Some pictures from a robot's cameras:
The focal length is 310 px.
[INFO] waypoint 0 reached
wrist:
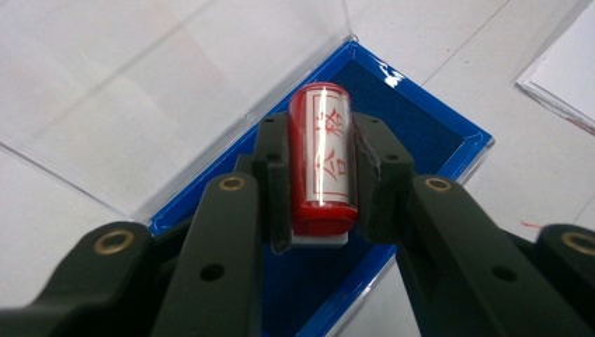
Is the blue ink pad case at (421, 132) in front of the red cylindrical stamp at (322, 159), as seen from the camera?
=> No.
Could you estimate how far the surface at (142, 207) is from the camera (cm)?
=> 14.8 cm.
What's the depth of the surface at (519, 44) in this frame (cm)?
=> 16.7 cm.
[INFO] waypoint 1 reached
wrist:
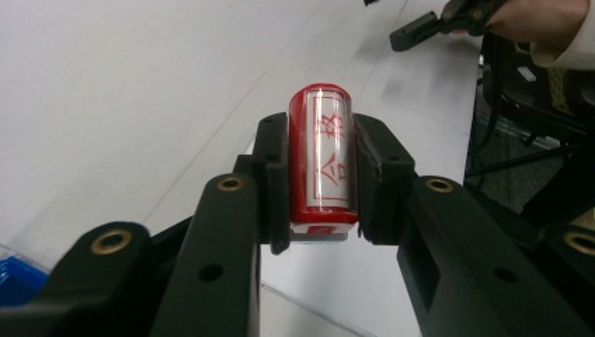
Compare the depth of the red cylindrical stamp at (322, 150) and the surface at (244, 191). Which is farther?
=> The red cylindrical stamp at (322, 150).
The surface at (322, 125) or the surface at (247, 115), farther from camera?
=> The surface at (247, 115).
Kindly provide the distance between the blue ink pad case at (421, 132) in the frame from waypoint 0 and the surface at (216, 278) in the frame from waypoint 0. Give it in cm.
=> 11.4 cm.
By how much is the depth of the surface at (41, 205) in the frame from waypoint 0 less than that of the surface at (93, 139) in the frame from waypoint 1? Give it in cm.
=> 7.6 cm.
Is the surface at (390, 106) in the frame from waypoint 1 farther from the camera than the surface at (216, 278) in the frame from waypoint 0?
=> Yes.
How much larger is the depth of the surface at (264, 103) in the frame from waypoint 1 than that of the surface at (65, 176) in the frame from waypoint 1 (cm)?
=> 6.2 cm.
